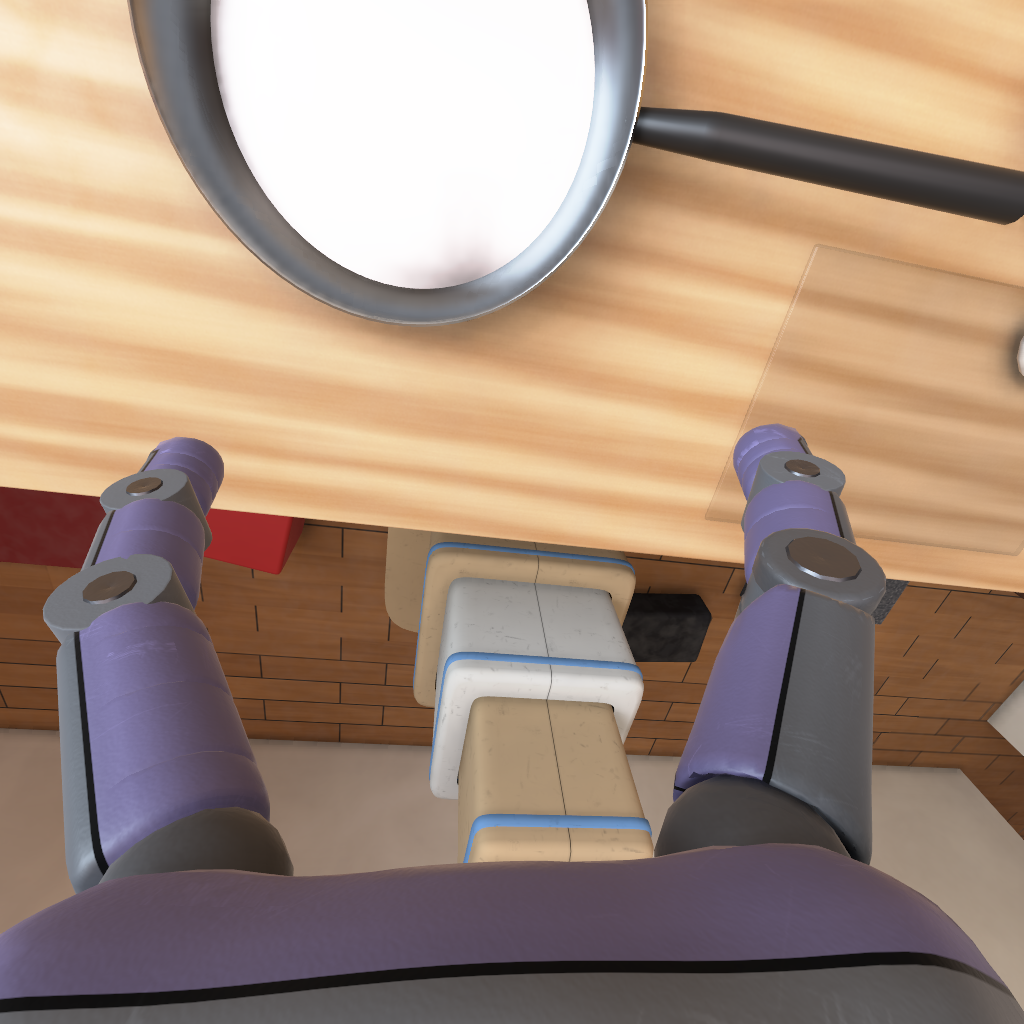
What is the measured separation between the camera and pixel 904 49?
0.277 metres

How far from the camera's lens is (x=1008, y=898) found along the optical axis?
157.9 centimetres

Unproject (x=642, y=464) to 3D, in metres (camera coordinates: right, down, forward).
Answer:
(0.098, -0.036, 0.388)

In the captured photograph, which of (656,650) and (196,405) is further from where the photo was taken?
(656,650)

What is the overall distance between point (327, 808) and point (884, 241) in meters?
1.708

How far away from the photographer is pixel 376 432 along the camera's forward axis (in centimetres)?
36.0

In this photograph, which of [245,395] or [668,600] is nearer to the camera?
[245,395]

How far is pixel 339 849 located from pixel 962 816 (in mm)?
2095

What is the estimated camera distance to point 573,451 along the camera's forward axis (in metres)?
0.379

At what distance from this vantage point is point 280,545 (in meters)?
1.072

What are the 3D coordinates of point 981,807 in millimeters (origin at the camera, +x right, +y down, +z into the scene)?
(1691, 1065, 1856)

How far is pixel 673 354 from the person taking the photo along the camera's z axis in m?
0.349

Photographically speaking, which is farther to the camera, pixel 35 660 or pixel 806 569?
pixel 35 660

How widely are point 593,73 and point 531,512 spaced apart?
26.6 cm

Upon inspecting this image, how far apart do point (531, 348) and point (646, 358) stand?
7.9 centimetres

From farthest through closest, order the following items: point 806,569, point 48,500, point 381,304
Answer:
point 48,500, point 381,304, point 806,569

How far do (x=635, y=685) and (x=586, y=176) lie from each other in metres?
0.556

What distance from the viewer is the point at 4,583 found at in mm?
1272

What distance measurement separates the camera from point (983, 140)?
0.301 m

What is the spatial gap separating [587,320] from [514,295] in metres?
0.075

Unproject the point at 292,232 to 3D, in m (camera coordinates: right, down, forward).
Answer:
(-0.123, -0.157, 0.289)

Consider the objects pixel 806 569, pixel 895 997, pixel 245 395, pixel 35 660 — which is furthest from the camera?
pixel 35 660

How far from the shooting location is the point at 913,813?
1786 millimetres
